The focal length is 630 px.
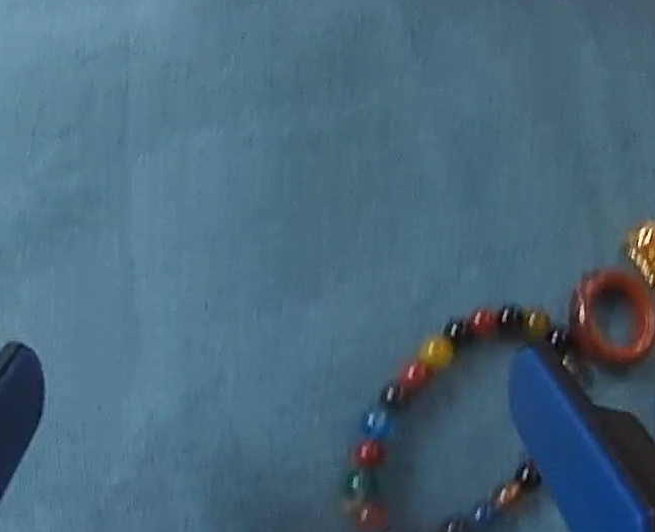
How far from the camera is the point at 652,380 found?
167mm

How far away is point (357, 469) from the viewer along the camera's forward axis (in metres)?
0.145

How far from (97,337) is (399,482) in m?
0.084

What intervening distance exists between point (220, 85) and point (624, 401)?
15.4cm

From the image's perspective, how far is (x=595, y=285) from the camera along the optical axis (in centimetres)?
16.8

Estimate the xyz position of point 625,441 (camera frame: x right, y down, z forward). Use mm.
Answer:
(47, 28, 88)

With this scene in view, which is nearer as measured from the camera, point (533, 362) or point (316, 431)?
point (533, 362)

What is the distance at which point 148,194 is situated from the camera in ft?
0.550

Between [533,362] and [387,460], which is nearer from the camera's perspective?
[533,362]

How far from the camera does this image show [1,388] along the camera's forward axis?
0.096 m

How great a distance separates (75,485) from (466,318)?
10.9 cm

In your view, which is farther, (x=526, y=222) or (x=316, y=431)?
(x=526, y=222)

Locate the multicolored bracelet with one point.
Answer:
[443,426]

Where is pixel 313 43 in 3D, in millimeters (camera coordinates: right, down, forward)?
(-4, -73, 196)

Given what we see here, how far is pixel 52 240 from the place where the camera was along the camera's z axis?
15.8 centimetres

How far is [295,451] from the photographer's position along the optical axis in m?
0.147

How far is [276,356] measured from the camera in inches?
6.14

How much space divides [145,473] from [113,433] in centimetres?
1.3
